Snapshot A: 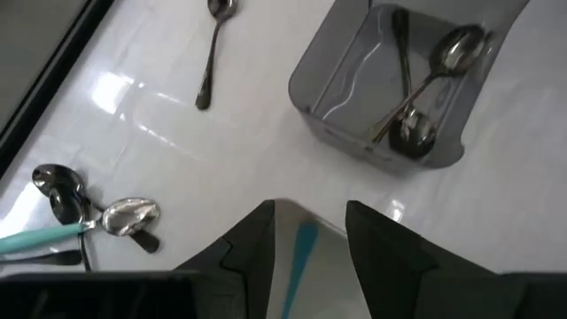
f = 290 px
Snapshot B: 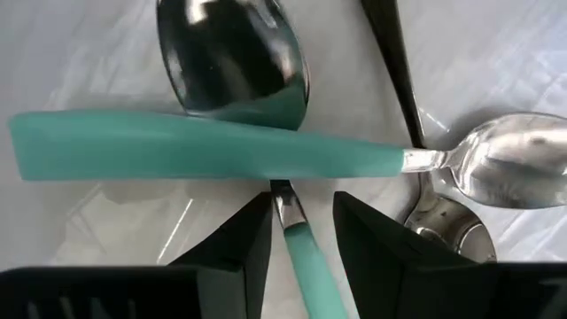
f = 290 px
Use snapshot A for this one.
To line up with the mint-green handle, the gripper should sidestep left.
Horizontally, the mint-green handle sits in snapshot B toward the left.
